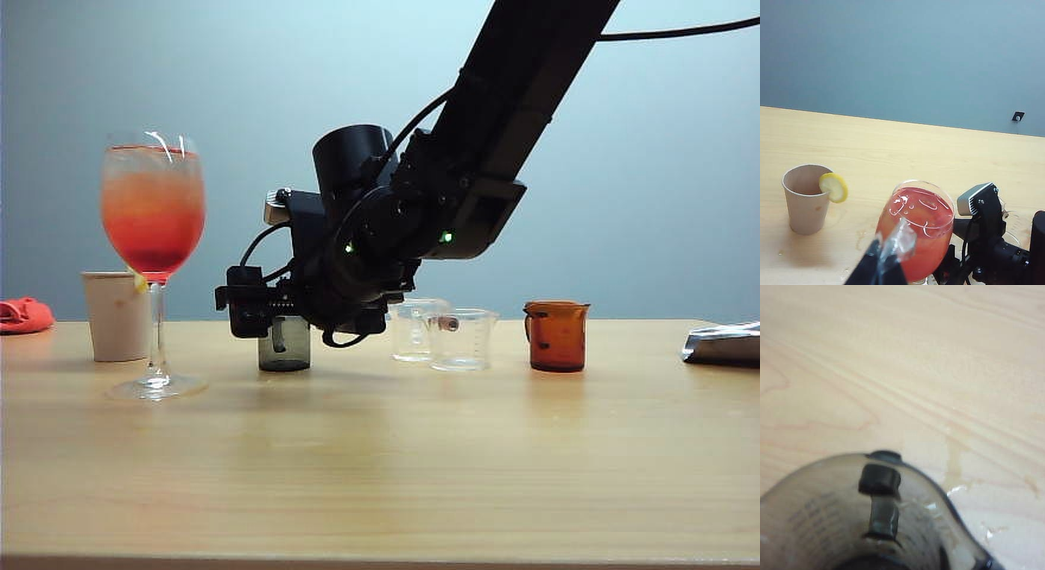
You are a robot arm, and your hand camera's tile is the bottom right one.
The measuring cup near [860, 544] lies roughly 4.4 centimeters from the fingertips.
